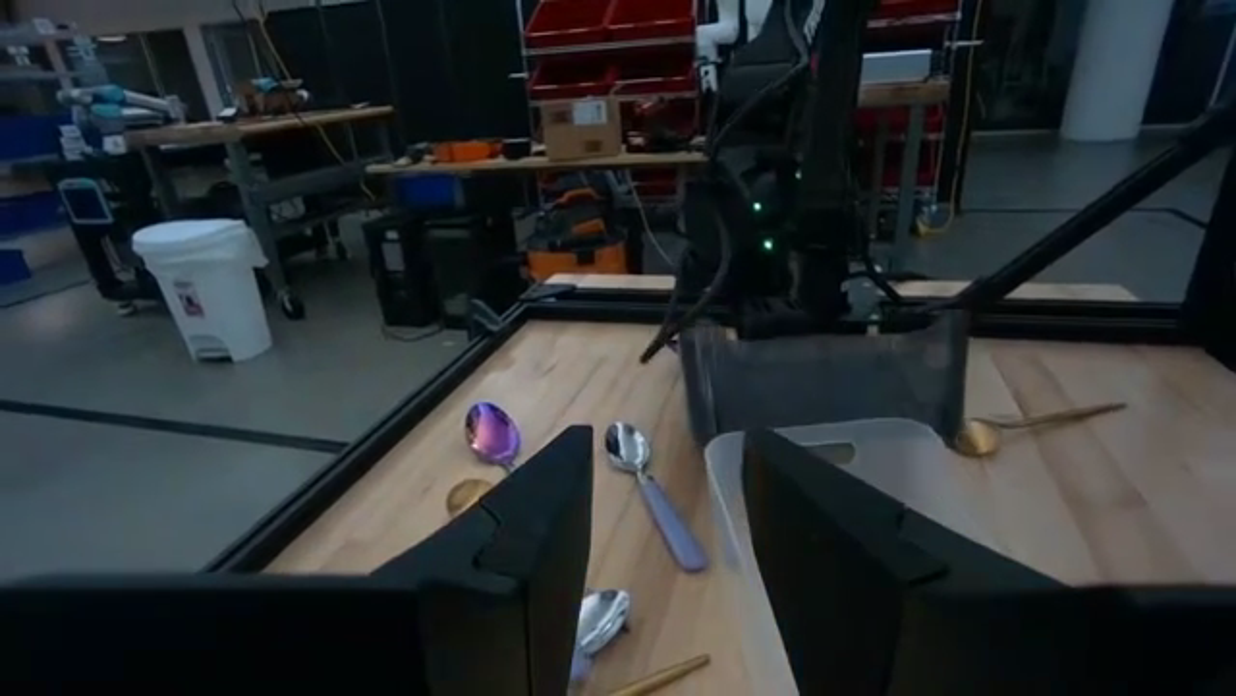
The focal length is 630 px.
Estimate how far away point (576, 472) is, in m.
0.085
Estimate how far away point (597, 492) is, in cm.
46.8
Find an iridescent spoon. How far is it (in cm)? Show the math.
Pixel: (491, 432)
Edge pixels: (476, 453), (510, 419)
Span in the image = sqrt((510 - 476)^2 + (453 - 419)^2) = 48 px
Real span: about 4.0 cm
Distance from the camera = focal length * real span / span in the image = 630 * 4.0 / 48 = 52.5 cm
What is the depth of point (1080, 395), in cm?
54.1
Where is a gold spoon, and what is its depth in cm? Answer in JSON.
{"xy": [976, 443], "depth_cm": 47.8}
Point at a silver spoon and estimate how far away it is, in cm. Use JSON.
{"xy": [628, 447], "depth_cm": 49.9}
